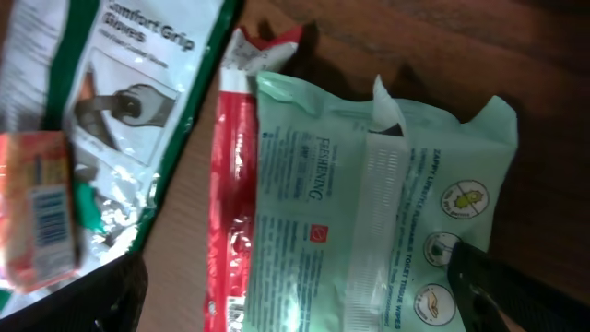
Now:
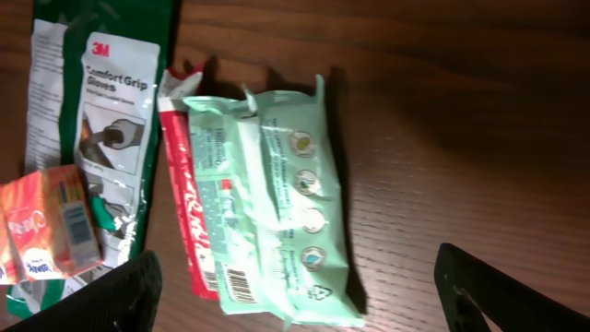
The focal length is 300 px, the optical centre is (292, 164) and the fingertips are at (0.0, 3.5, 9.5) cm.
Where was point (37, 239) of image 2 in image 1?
out of view
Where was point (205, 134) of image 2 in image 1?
[296, 141]
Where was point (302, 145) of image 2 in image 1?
[465, 201]
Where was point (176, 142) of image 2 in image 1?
[236, 141]
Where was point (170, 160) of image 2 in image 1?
[216, 163]
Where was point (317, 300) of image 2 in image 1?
out of view
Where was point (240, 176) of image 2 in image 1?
[346, 226]
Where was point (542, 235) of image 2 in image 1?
out of view
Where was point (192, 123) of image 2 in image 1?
[264, 115]
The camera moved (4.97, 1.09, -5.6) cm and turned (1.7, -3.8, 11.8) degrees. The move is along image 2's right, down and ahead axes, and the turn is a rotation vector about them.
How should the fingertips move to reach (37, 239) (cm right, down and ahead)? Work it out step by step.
In image 1: out of view, so can't triangulate
Depth by eye ≈ 19.2 cm
Right of the camera ≈ -16.5 cm
Down from the camera ≈ 4.8 cm
Offset = (right, down, depth) - fingertips = (-16.5, 4.8, 19.2) - (0.0, 3.5, 9.5) = (-16.5, 1.3, 9.7) cm
Between the fingers? no
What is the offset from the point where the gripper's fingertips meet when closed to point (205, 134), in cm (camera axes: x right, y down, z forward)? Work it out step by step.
In image 1: (296, 141)
Lens distortion: small
Corrected for the turn = (296, 141) rotated by (-1.7, 3.8, -11.8) degrees = (312, 147)
Shift in x = 312 - 205 = 107 px
Pixels from centre = 312 - 292 = 20 px
Depth = (focal length · move right - pixels from centre · move ahead) / shift = (300 · 4.97 - 20 · (-5.6)) / 107 = (1491 - (-112)) / 107 = 1603 / 107 = 15.0 cm
Right of the camera = (x - centre x) · depth / focal length = (205 - 292) · 15.0 / 300 = -4.3 cm
Down from the camera = (y - centre y) · depth / focal length = (134 - 164) · 15.0 / 300 = -1.5 cm
Offset = (right, down, depth) - fingertips = (-4.3, -1.5, 15.0) - (0.0, 3.5, 9.5) = (-4.3, -5.0, 5.5) cm
Between the fingers? no
